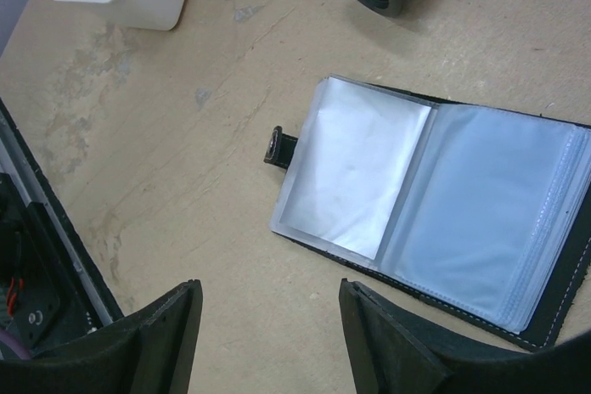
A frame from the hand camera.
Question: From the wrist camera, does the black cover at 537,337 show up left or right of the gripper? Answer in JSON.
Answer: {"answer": "right"}

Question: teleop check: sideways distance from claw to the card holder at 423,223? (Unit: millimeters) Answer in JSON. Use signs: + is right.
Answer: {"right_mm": 78}

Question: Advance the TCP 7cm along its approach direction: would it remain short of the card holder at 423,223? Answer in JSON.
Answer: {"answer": false}

